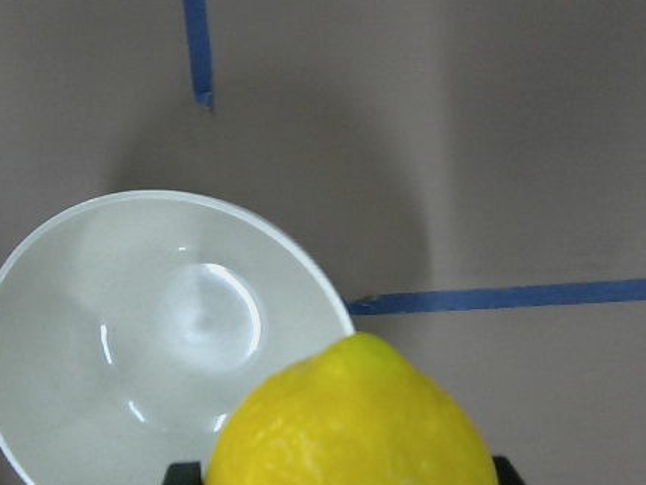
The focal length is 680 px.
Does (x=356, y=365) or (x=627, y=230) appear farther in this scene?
(x=627, y=230)

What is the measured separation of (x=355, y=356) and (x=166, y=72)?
0.201 meters

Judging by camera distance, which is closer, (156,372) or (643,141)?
(643,141)

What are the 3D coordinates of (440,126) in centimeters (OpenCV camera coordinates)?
(5.1, -5.0, 29.9)

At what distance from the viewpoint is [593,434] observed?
32.7 cm

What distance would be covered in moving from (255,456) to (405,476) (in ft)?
0.093

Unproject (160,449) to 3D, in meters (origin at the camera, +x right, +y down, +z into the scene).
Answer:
(-0.076, 0.096, 0.312)

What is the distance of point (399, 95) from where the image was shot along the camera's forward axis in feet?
0.974

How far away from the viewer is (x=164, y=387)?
1.069 feet

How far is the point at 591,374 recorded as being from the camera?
0.320m

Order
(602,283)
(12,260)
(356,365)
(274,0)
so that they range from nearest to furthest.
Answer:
1. (356,365)
2. (12,260)
3. (274,0)
4. (602,283)

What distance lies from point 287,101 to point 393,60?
4.8 cm

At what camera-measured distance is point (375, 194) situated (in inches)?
12.09

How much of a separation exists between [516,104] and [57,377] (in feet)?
0.757

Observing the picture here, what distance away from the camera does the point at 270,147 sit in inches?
12.01

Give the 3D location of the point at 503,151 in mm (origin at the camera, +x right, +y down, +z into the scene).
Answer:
(78, -39, 300)

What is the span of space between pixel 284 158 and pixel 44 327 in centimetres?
12.7

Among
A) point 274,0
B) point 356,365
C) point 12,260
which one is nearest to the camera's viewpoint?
point 356,365

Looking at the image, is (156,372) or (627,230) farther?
(156,372)

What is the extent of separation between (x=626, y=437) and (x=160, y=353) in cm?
22.4

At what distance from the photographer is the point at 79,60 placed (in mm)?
301

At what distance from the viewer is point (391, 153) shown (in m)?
0.303

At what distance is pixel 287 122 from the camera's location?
30.2 centimetres
